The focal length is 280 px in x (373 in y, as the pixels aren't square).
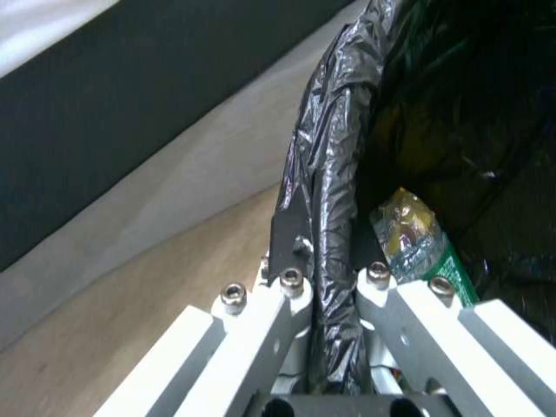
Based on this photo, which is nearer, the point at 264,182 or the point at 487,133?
the point at 487,133

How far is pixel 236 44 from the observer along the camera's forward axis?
316mm

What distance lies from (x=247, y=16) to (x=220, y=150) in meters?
0.140

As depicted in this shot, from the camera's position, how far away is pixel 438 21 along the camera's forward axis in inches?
5.60

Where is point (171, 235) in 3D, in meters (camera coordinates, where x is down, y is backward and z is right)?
(0.030, -0.446, -0.168)

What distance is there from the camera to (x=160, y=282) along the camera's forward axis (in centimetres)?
43.7

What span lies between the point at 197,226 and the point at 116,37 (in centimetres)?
24.7

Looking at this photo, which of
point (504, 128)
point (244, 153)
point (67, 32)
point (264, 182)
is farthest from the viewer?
point (264, 182)

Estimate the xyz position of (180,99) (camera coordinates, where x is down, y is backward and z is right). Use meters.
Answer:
(-0.095, -0.317, -0.109)

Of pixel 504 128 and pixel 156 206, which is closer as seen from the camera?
pixel 504 128

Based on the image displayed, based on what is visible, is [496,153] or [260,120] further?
[260,120]

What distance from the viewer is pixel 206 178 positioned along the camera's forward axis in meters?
0.408

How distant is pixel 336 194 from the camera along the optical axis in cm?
10.7

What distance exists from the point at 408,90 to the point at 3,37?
29.2 centimetres

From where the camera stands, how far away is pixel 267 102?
1.270 ft

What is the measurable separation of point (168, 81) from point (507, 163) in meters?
0.309

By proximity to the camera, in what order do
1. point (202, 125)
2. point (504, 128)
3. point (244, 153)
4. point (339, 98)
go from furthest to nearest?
point (244, 153), point (202, 125), point (504, 128), point (339, 98)

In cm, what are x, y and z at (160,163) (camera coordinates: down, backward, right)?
(-4.5, -35.7, -14.8)

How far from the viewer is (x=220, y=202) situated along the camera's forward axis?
45.4cm

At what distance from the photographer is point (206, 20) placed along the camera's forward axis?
28.5cm

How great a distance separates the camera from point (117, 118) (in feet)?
0.965

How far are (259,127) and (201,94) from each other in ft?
0.334

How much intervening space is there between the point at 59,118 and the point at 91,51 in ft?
0.202
